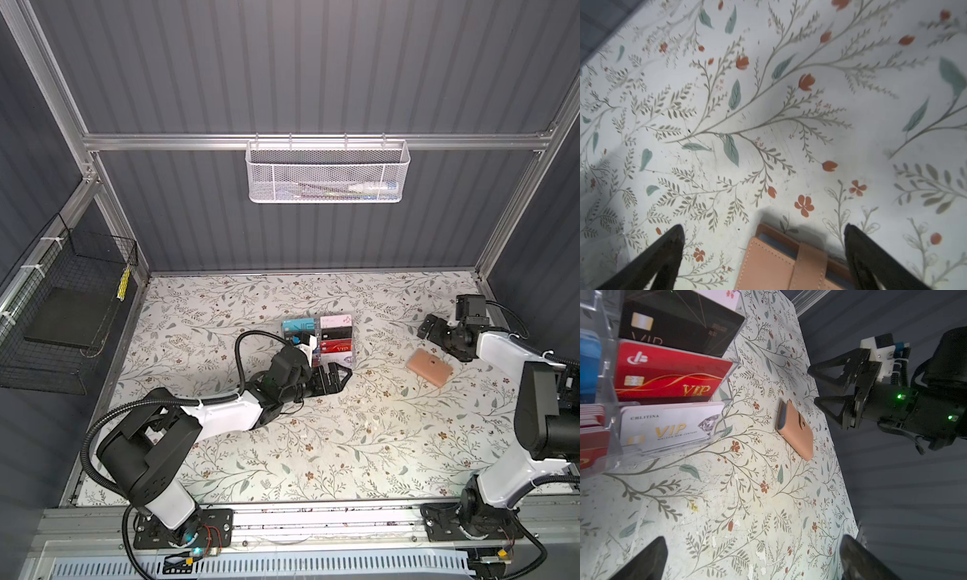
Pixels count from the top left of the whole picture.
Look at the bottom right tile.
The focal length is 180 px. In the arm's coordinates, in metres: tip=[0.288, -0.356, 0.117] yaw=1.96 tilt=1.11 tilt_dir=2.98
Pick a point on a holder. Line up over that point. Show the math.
Holder: pixel (796, 430)
Spot straight below the gripper: (669, 538)
Offset right in the image ≈ 0.201 m
Offset up in the image ≈ 0.166 m
Image right, in the arm's axes = (cos(yaw), sin(yaw)) = (cos(1.96), sin(1.96)) = (-0.379, 0.925)
Image up, in the arm's axes = (-sin(yaw), cos(yaw)) = (-0.925, -0.379)
Move = offset right × image right + offset up × image up = 0.201 × (-0.379, 0.925) + 0.166 × (-0.925, -0.379) = (-0.230, 0.123) m
Goal = tip + move = (0.288, -0.356) + (-0.230, 0.123) = (0.058, -0.233) m
Distance to move = √((-0.230)² + 0.123²) = 0.261 m
Lined up before moving (within 0.02 m)? 0.261 ≥ 0.02, so no
